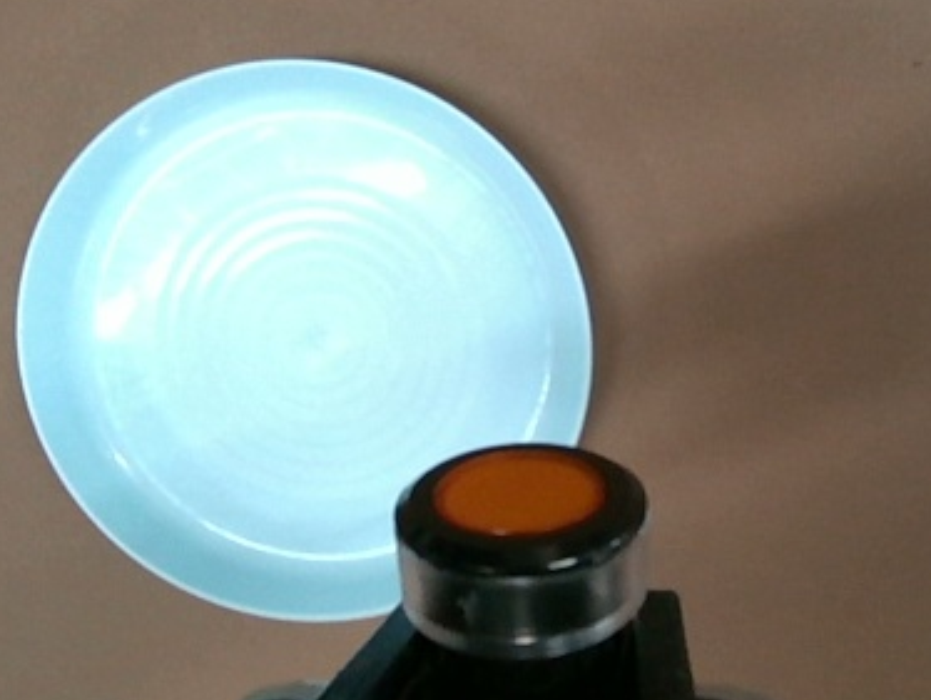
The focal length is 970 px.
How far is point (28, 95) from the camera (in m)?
0.314
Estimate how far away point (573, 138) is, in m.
0.322
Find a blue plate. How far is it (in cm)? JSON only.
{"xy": [304, 290], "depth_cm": 32.3}
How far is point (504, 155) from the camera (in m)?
0.307
